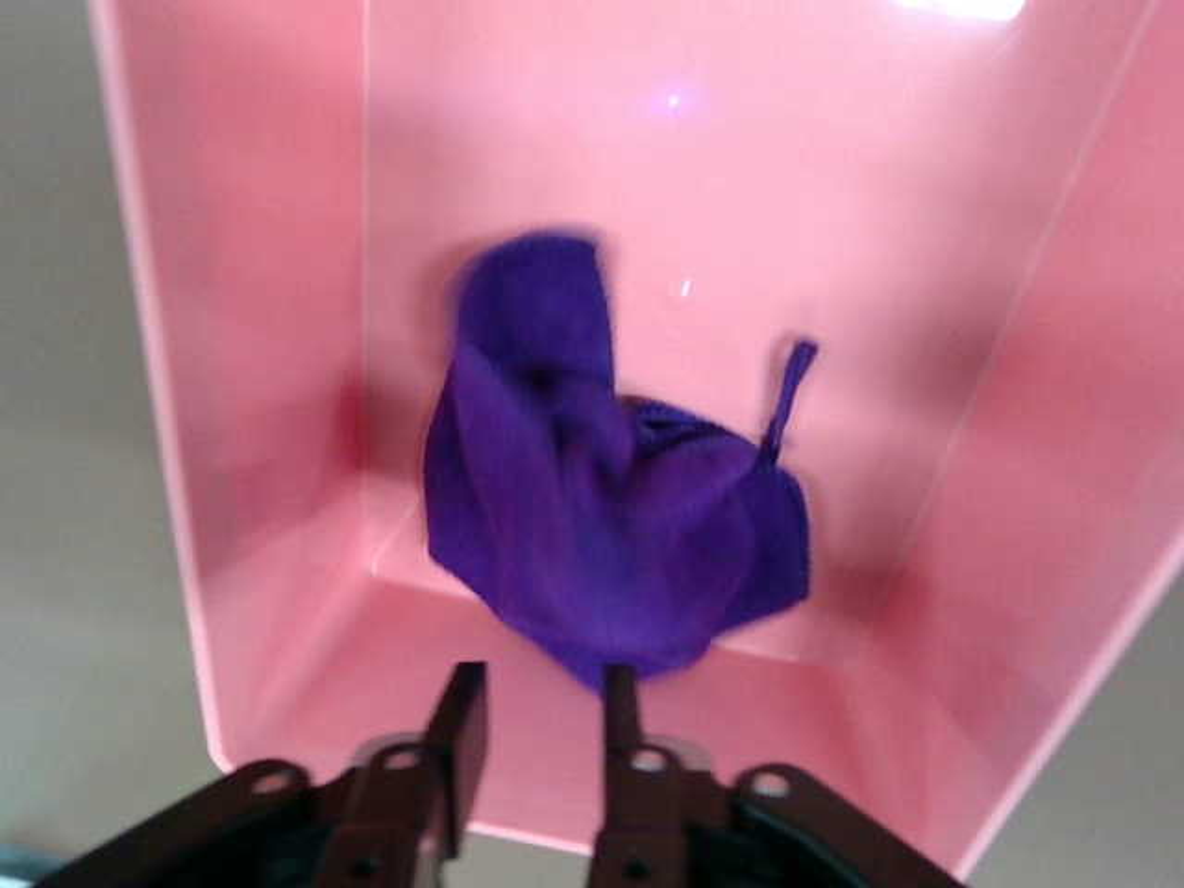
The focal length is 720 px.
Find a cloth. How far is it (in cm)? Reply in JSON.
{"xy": [626, 531], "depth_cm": 21.8}
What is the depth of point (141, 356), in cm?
27.9
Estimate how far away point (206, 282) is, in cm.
17.4
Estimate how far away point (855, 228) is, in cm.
23.1
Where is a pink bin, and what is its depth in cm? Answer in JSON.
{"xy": [935, 189], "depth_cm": 22.3}
